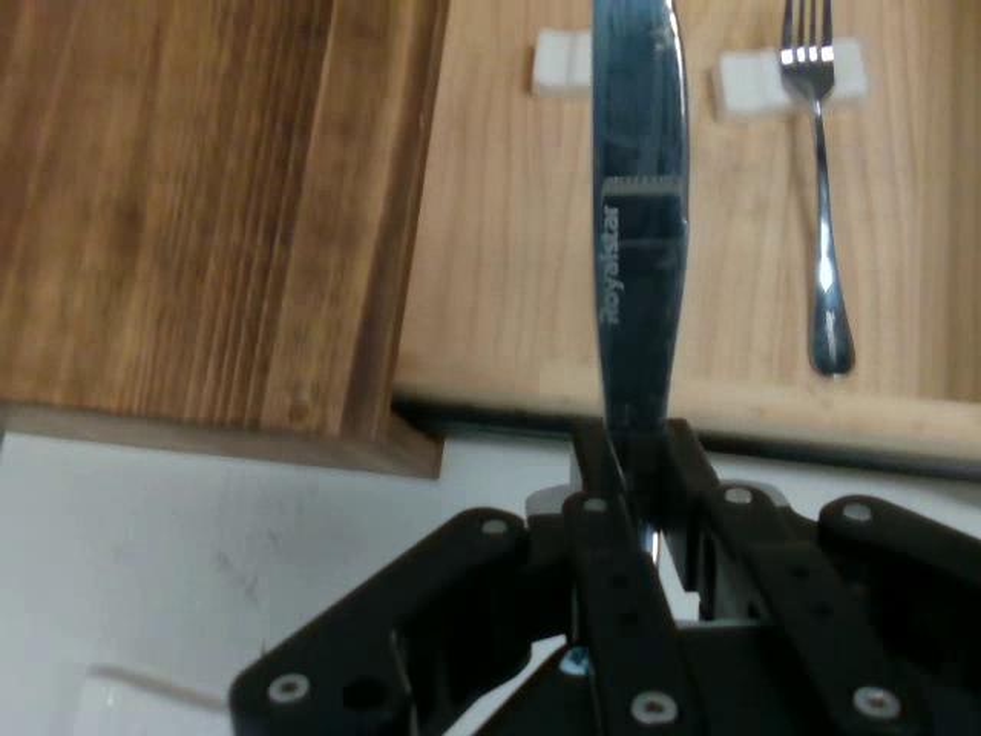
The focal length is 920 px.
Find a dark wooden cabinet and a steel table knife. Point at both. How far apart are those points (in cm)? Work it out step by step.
Dark wooden cabinet: pixel (198, 215), depth ≈ 40.2 cm
Steel table knife: pixel (636, 246), depth ≈ 17.4 cm
Gap in the image plane ≈ 16.0 cm
Depth gap = 40.2 - 17.4 = 22.8 cm
Total distance = sqrt(gap in the image plane^2 + depth gap^2) = sqrt(16.0^2 + 22.8^2) = 27.9 cm
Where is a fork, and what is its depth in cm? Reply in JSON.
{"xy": [822, 184], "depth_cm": 48.0}
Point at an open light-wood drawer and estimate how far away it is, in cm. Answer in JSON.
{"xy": [492, 307], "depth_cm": 49.1}
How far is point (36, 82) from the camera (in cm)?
42.7
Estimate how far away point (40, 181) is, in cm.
41.5
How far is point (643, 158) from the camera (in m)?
0.167
